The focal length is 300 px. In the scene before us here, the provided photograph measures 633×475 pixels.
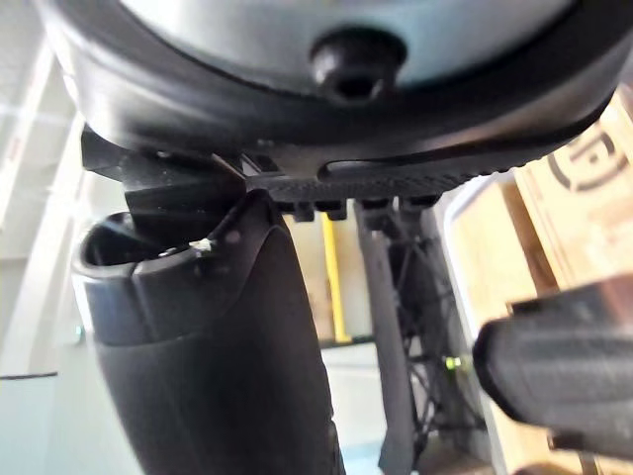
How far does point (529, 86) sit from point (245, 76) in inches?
1.92

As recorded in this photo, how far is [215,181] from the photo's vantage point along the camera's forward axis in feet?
0.21

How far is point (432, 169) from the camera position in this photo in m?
0.07

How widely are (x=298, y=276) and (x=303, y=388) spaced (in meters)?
0.03

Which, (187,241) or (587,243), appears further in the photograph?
(587,243)

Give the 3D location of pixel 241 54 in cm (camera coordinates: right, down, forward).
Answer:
(-1.2, -2.9, 4.6)

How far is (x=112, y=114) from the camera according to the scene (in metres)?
0.05

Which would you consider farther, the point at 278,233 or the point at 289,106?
the point at 278,233

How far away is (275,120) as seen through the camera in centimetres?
5.2

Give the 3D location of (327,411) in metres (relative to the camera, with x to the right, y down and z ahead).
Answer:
(0.002, 0.053, 0.095)

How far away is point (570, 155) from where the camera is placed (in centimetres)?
26.9

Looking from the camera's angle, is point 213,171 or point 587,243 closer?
point 213,171

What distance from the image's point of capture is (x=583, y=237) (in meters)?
0.26

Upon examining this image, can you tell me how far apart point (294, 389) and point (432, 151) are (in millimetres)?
67

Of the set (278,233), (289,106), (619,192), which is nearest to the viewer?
(289,106)

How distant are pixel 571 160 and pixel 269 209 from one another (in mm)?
313

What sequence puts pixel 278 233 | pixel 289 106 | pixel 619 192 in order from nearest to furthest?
pixel 289 106
pixel 278 233
pixel 619 192

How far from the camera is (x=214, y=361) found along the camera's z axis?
6.3 cm

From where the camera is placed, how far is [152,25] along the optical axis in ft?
0.14

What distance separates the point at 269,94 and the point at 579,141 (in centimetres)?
31.9

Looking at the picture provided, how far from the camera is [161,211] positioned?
0.221 ft

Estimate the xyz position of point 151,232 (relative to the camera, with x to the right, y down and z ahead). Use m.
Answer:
(-0.039, -0.002, 0.068)
